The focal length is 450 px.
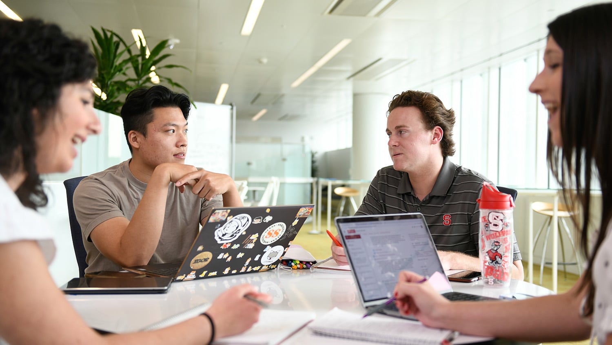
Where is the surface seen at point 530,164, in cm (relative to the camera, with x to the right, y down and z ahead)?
(311, -11, 631)

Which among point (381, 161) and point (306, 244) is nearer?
point (306, 244)

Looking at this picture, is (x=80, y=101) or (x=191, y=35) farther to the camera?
(x=191, y=35)

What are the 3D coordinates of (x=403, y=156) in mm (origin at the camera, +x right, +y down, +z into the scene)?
(392, -65, 1832)

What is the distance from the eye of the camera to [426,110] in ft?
6.22

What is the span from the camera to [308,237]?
24.2 feet

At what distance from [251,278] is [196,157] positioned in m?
4.87

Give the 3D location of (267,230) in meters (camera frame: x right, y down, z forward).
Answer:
(-0.11, 0.16, 1.24)

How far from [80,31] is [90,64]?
5486 millimetres

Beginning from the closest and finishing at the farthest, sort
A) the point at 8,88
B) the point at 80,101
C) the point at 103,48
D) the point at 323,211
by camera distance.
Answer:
the point at 8,88 → the point at 80,101 → the point at 103,48 → the point at 323,211

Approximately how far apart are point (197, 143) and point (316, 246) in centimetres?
214

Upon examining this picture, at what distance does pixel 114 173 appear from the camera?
1.70 meters

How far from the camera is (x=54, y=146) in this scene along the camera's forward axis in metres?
0.72

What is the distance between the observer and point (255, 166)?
379 inches

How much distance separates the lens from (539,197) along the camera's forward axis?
5684mm

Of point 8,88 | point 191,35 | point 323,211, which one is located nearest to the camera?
point 8,88

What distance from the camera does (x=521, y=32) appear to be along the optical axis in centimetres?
533

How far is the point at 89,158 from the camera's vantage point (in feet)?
10.5

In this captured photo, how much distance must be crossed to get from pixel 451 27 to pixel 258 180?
5.20 m

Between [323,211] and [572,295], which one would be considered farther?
[323,211]

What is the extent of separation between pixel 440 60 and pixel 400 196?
215 inches

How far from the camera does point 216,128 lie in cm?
612

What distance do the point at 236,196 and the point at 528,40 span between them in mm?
5297
